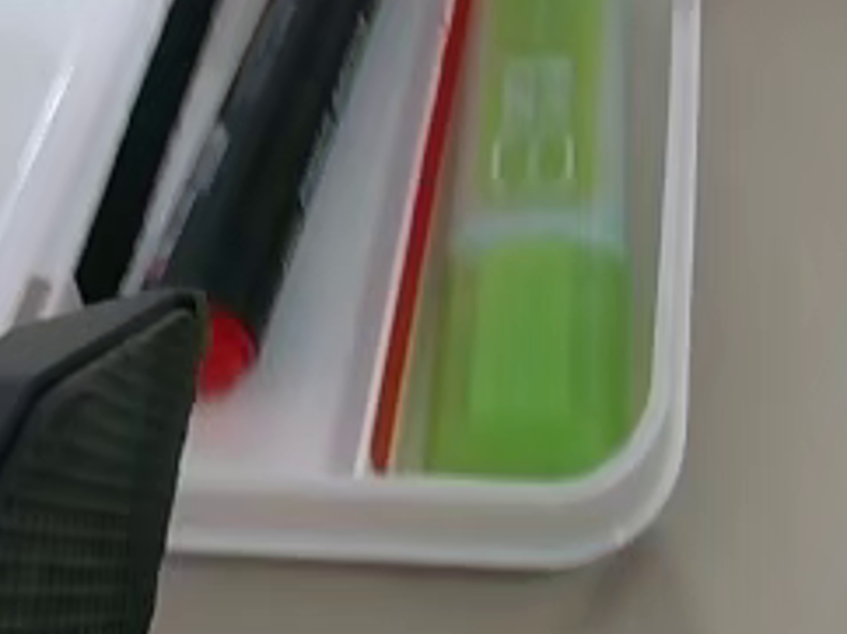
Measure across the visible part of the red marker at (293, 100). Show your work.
Physical span ≈ 1.6 cm
Edges: (234, 78), (333, 115)
Span in the image = sqrt((333 - 234)^2 + (115 - 78)^2) = 106 px
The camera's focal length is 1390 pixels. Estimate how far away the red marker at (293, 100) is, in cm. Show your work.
Distance = focal length * physical span / span in the image = 1390 * 1.6 / 106 = 21.0 cm
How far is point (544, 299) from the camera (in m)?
0.184
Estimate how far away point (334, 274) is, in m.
0.210
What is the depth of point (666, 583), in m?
0.176
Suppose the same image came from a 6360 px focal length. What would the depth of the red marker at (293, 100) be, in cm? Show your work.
Distance = focal length * physical span / span in the image = 6360 * 1.6 / 106 = 96.0 cm
